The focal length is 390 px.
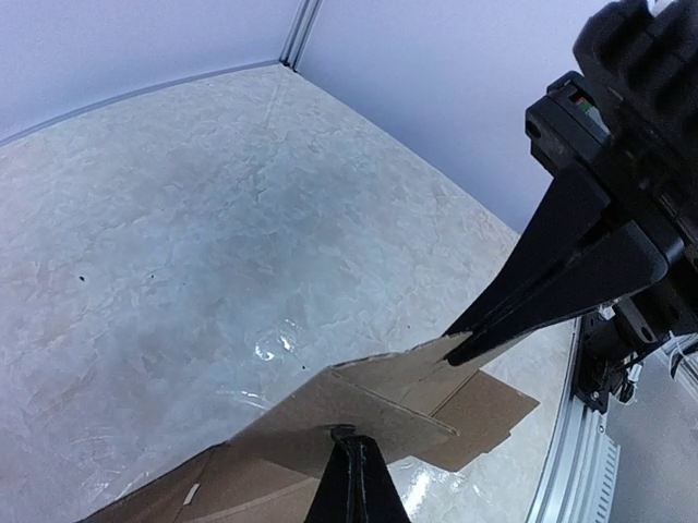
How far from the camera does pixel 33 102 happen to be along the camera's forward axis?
349 millimetres

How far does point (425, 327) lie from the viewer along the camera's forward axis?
1.313 ft

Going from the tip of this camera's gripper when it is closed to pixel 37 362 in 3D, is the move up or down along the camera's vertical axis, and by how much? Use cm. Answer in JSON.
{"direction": "down", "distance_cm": 2.7}

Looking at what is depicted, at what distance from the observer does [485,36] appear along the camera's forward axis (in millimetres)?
535

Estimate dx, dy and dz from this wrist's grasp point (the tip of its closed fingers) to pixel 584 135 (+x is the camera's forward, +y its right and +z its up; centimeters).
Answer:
(0.9, 7.3, 9.1)

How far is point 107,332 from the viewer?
0.867 feet

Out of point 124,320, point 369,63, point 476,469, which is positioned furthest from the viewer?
point 369,63

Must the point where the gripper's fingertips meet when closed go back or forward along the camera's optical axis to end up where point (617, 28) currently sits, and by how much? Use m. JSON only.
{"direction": "back", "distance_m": 0.058}

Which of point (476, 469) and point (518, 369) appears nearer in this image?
point (476, 469)

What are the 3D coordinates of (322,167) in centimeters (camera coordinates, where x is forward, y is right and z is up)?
(51.1, -3.8, 12.9)

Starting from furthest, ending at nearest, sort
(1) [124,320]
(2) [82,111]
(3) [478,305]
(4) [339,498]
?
(2) [82,111] → (1) [124,320] → (3) [478,305] → (4) [339,498]

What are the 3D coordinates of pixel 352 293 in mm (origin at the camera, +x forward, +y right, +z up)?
(391, 3, -32)

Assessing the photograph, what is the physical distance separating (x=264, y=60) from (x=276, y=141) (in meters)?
0.315

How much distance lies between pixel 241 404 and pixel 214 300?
0.320 ft

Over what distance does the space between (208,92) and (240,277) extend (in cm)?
35.4

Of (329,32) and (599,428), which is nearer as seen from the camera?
(599,428)

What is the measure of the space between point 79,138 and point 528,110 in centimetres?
48.0

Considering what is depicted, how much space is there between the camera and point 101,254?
0.303 metres

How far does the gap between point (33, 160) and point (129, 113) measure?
151mm

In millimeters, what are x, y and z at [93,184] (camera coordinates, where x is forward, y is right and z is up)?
(344, -275, 83)

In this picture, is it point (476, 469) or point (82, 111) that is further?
point (82, 111)

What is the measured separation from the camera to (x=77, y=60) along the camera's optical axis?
36.8cm

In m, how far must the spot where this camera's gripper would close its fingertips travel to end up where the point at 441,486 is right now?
0.253

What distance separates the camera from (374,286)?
1.342ft

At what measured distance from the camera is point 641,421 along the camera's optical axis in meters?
0.435

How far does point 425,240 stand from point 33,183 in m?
0.480

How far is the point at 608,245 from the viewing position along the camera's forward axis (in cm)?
9.6
